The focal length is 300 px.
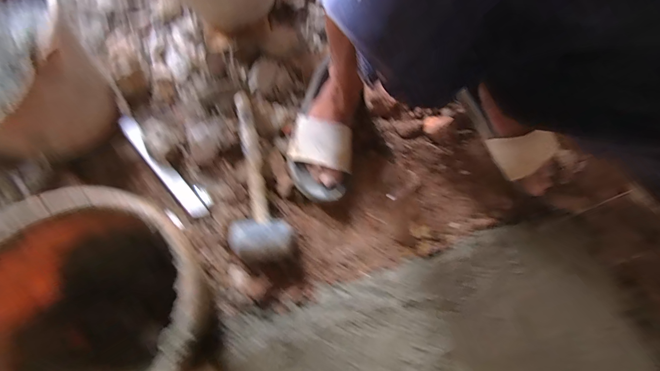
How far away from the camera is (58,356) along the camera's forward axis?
0.41 meters

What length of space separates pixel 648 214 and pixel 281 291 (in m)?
0.65

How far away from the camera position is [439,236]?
538 mm

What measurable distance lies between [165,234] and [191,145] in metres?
0.26

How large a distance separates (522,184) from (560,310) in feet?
0.70

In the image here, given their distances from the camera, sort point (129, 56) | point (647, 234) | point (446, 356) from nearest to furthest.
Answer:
point (446, 356) < point (647, 234) < point (129, 56)

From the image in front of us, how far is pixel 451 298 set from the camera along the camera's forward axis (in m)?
0.48

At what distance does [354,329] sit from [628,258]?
49.8 cm

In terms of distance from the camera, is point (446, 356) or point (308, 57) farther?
point (308, 57)

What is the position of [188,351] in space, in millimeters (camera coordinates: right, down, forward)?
(-151, 178, 322)

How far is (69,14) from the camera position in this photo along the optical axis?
0.65 metres

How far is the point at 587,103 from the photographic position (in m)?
0.31

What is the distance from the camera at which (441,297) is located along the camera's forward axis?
0.48 metres

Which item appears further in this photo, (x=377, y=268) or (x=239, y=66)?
(x=239, y=66)

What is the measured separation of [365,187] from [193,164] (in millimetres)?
327

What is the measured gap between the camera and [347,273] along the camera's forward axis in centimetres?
52.0

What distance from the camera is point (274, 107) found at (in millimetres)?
598

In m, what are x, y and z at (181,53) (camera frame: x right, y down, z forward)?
(-0.309, -0.275, 0.629)

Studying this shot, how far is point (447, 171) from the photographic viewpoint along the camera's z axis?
0.55 meters

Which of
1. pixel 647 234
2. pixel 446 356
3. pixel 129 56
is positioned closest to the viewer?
pixel 446 356

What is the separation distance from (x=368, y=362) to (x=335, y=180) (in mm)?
289

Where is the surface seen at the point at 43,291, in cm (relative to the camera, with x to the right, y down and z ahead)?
(-37.8, 14.0, 39.8)

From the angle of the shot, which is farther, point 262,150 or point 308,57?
point 308,57
